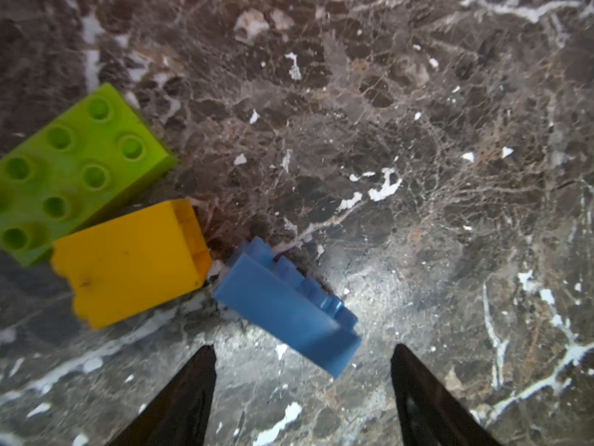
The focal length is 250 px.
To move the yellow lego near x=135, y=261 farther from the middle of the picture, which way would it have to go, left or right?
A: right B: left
B
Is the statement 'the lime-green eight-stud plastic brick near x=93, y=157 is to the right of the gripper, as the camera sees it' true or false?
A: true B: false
B
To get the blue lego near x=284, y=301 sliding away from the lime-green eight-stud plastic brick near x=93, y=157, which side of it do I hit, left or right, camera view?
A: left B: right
A
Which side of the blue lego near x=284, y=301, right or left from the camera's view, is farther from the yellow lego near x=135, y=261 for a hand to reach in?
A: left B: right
B
